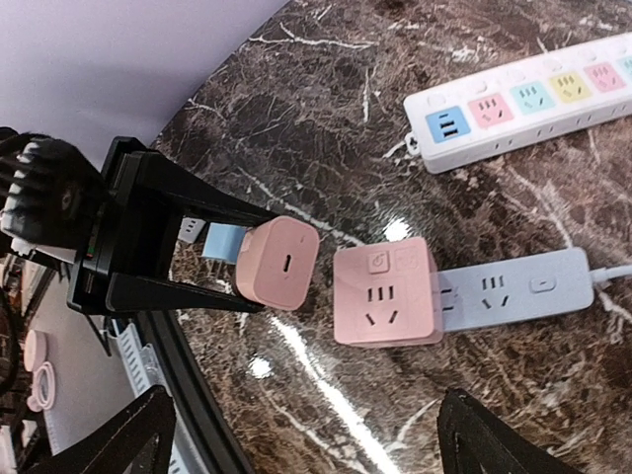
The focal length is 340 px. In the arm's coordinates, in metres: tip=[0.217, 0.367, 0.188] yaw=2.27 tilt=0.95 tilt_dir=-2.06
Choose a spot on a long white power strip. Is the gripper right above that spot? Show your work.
Long white power strip: pixel (508, 108)
Going straight down, the gripper lands at: (416, 384)
Gap right in the image ≈ 0.120 m
Gap up in the image ≈ 0.208 m
Image right, in the arm's axes = (cos(yaw), sin(yaw)) = (cos(2.27), sin(2.27)) = (-0.644, 0.765)
Image up, in the arm's axes = (-sin(yaw), cos(yaw)) = (-0.765, -0.644)
Move = gap right · image right + gap up · image up = 0.120 · (-0.644, 0.765) + 0.208 · (-0.765, -0.644) = (-0.236, -0.042) m
Target = tip + move = (0.217, 0.367) + (-0.236, -0.042) = (-0.019, 0.325) m
Length of the move = √((-0.236)² + (-0.042)²) = 0.240 m
Lined up (within 0.02 m)? 0.240 ≥ 0.02, so no
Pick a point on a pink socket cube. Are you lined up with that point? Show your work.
Pink socket cube: pixel (279, 249)
Going straight down, the gripper lands at: (416, 384)
Gap right in the image ≈ -0.030 m
Gap up in the image ≈ 0.068 m
Image right, in the arm's axes = (cos(yaw), sin(yaw)) = (cos(2.27), sin(2.27)) = (-0.644, 0.765)
Image up, in the arm's axes = (-sin(yaw), cos(yaw)) = (-0.765, -0.644)
Move = gap right · image right + gap up · image up = -0.030 · (-0.644, 0.765) + 0.068 · (-0.765, -0.644) = (-0.033, -0.067) m
Target = tip + move = (0.217, 0.367) + (-0.033, -0.067) = (0.184, 0.300) m
Length of the move = √((-0.033)² + (-0.067)²) = 0.075 m
Lined up (within 0.02 m)? 0.075 ≥ 0.02, so no
